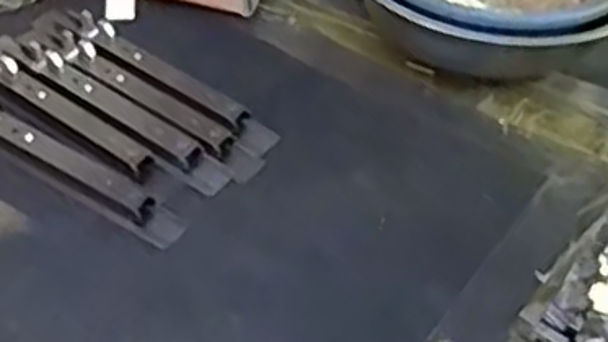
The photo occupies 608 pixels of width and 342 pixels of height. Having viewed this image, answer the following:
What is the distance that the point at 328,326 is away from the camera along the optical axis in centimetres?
52.1

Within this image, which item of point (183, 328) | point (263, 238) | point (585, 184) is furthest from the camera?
point (585, 184)

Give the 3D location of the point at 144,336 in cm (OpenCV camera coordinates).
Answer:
(-8.5, 8.7, 50.3)

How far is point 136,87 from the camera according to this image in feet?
2.096

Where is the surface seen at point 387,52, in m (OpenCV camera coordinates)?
(0.062, -0.089, 0.708)

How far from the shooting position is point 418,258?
563mm

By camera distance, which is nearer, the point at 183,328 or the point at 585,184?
the point at 183,328

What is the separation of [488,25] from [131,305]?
12.06 inches

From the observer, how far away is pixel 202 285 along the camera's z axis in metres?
0.531

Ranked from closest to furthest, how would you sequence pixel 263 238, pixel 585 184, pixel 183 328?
pixel 183 328
pixel 263 238
pixel 585 184

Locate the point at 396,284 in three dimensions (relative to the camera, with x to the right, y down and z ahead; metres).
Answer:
(0.052, 0.063, 0.548)

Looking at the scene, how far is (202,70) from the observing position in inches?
26.03

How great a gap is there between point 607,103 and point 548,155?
0.271 ft

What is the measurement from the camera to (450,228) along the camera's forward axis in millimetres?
582

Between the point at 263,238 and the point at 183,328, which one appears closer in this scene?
the point at 183,328

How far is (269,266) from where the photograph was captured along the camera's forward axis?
547mm

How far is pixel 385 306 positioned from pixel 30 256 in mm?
204

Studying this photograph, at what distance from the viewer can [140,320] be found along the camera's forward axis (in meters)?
0.511

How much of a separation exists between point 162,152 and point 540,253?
23.7 cm

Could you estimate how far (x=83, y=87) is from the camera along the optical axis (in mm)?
634

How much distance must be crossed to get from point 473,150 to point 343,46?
0.463 feet

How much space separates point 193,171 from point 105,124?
7.1 cm
